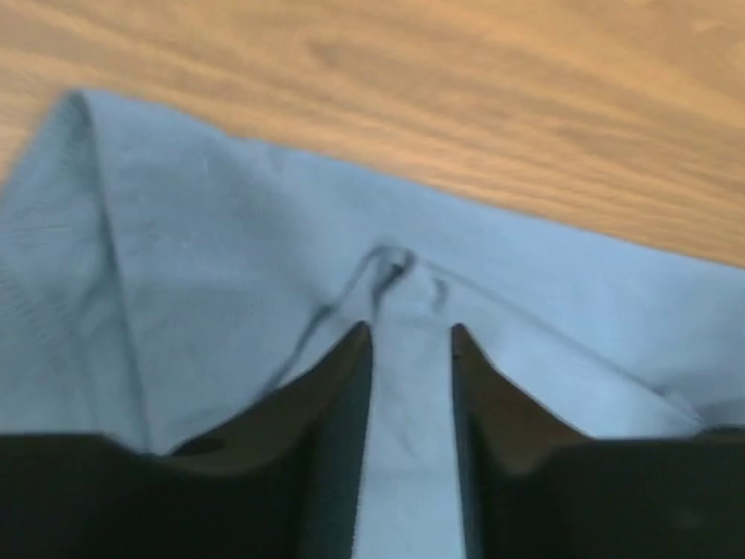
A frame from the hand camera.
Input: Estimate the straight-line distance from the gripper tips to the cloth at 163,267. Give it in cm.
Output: 8.1 cm.
